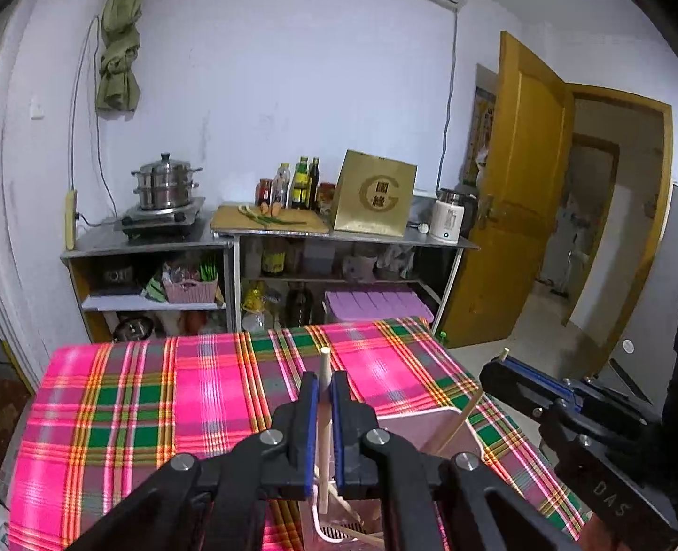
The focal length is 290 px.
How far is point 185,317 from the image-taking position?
121.8 cm

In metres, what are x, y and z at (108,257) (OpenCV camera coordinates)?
(-0.970, -0.107, 0.942)

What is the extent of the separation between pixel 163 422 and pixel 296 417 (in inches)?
13.41

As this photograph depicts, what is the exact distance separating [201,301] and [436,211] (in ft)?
3.519

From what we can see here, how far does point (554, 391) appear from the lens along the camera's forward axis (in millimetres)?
104

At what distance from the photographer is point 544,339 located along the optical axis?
203.6cm

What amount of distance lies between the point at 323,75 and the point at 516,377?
1511 mm

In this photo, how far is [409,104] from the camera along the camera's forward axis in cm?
135.7

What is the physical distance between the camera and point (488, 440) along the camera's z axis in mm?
346

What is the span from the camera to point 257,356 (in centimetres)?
45.9

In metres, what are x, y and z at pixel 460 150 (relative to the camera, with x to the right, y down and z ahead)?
(0.750, -0.785, 1.554)

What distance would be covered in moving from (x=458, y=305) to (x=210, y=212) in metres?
1.383

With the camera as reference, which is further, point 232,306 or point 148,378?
point 232,306

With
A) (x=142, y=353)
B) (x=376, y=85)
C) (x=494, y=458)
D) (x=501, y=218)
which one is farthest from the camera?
(x=501, y=218)

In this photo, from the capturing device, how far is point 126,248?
825 millimetres

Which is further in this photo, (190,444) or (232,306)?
(232,306)

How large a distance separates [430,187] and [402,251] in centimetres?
44.7

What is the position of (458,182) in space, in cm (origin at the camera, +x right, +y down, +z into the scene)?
(75.5, -59.5, 165.4)

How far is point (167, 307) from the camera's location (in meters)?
1.002

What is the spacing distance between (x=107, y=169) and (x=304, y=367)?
1434 millimetres

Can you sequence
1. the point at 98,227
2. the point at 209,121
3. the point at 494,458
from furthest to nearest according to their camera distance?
the point at 209,121
the point at 98,227
the point at 494,458

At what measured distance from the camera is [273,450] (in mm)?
69

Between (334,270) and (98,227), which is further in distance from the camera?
(334,270)
